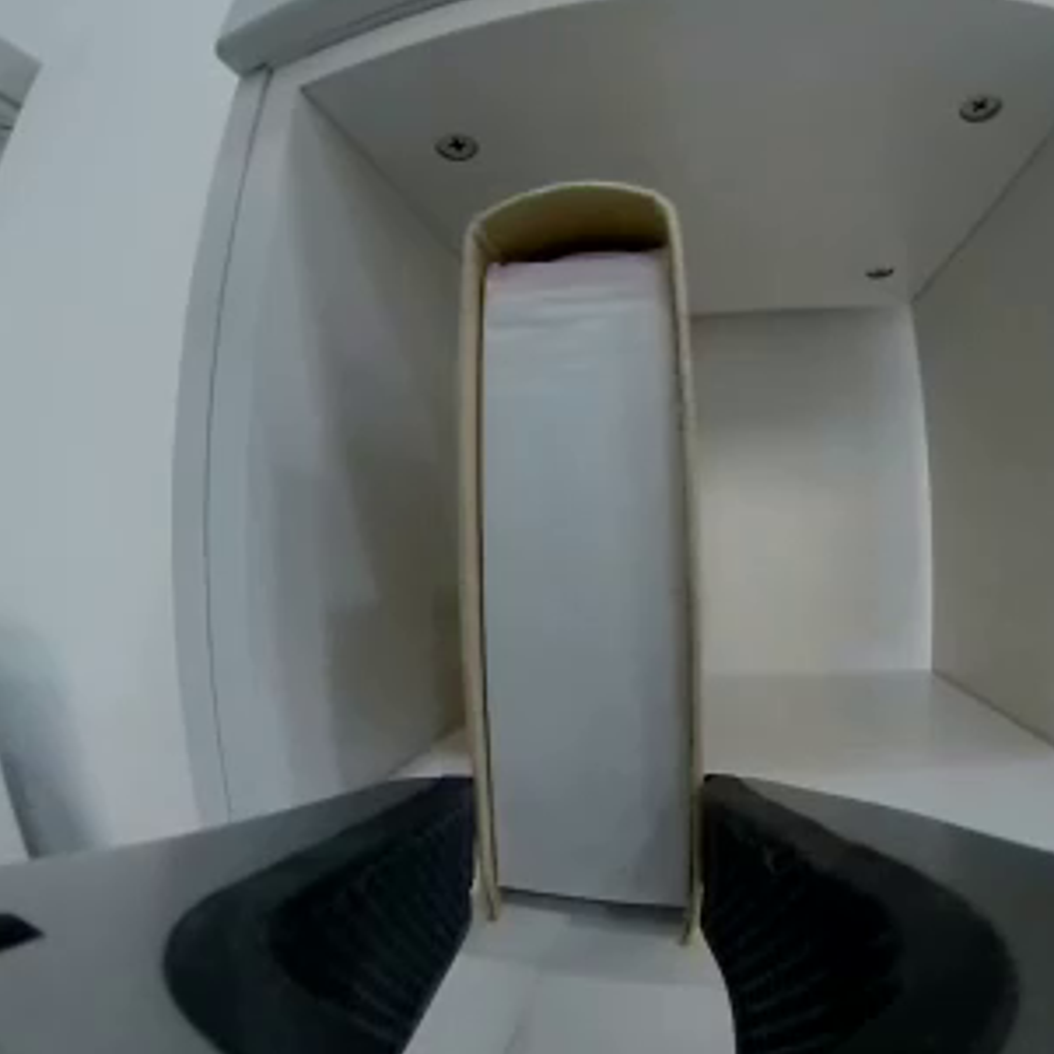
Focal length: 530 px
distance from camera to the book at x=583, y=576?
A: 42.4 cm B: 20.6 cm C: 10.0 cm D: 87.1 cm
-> C: 10.0 cm
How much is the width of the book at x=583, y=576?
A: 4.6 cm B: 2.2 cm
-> A: 4.6 cm
